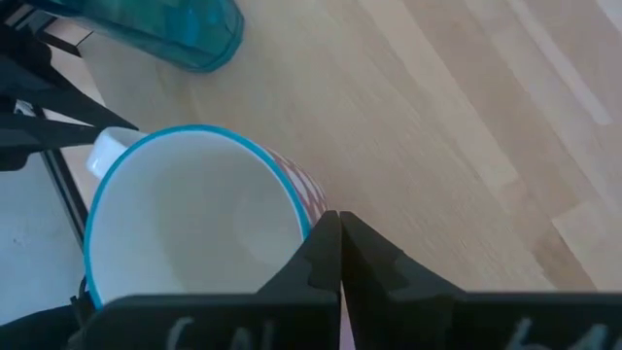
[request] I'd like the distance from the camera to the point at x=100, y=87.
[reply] 243 mm.
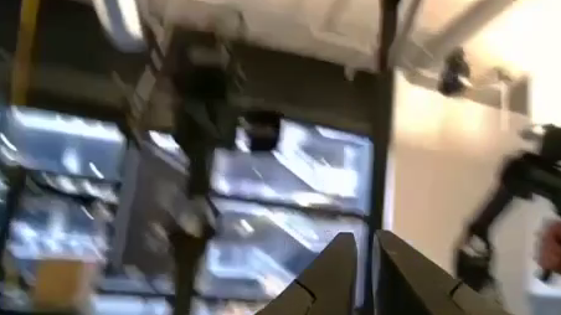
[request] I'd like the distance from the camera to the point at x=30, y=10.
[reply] 2636 mm.
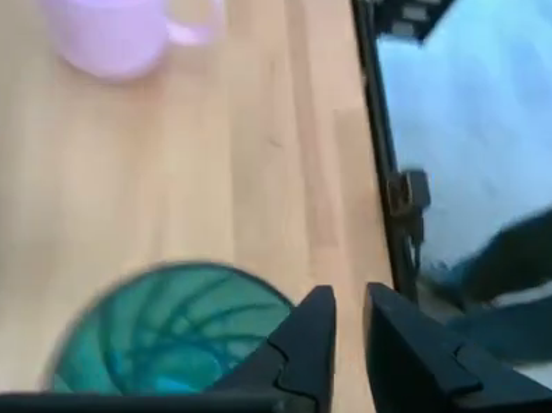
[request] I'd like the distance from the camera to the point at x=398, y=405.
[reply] 80 mm.
